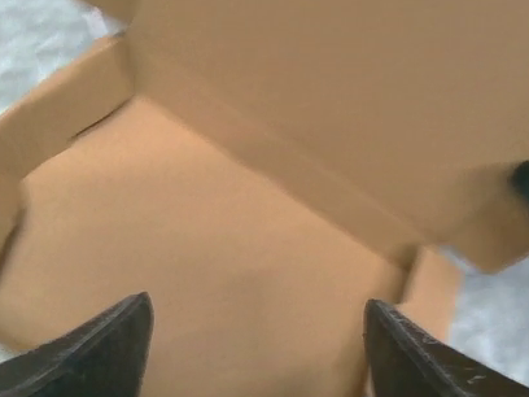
Question: How far to the side of the end effector does the box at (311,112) lie in cm?
Answer: 2.0 centimetres to the right

Question: How far forward must the end effector still travel before its fingertips come level with the box in cm?
Answer: 11.2 centimetres

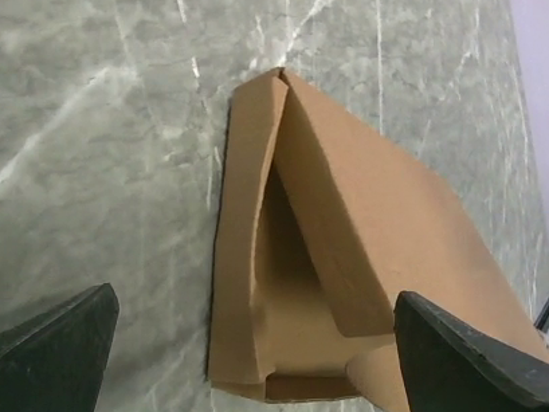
Question: How far to the side of the end effector does the paper box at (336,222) lie in cm?
Answer: 3.0 centimetres to the right

Question: How far forward must the end effector still travel before its fingertips come level with the paper box in cm?
Answer: 5.4 centimetres

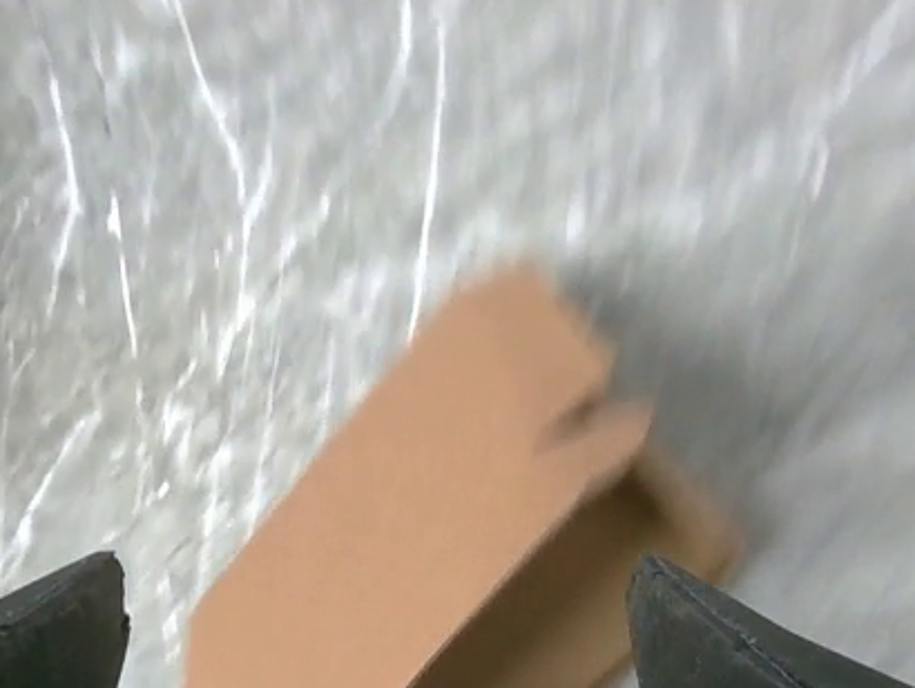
Question: How far to the side of the end effector does the paper box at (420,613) lie in cm?
Answer: 0.9 centimetres to the right

Question: How far forward must the end effector still travel before its fingertips come level with the paper box in cm?
Answer: 4.1 centimetres

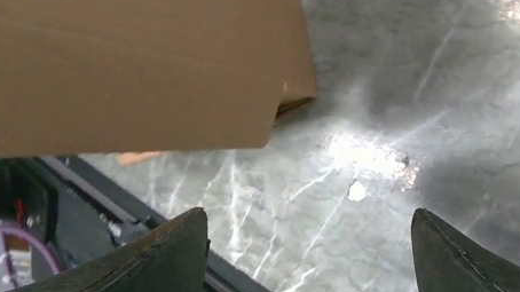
Question: How far to the side of the end effector does the box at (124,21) lie in cm?
Answer: 4.7 centimetres to the left

Question: How far forward must the end effector still travel before its fingertips come level with the box in cm?
Answer: 2.2 centimetres

